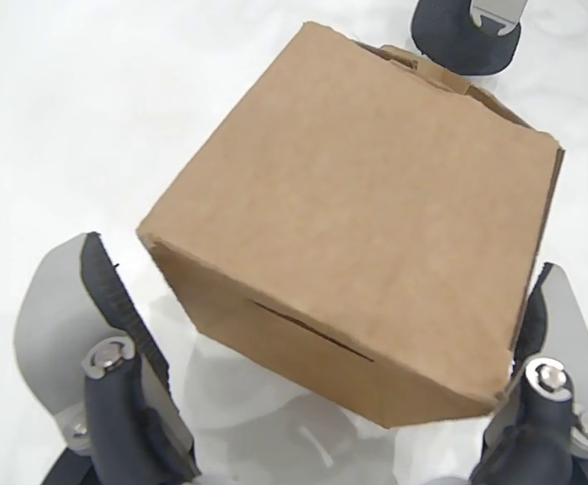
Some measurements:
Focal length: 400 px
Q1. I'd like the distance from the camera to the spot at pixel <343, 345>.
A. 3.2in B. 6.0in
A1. A

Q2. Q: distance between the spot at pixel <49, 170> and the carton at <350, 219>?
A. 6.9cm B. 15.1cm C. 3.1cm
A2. B

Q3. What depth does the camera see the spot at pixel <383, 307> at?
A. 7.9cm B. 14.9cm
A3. A

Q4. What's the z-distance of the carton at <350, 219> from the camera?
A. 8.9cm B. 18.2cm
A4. A

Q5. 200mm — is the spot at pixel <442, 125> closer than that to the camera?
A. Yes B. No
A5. A

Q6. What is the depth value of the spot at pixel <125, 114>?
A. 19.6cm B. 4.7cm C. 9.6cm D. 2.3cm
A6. A

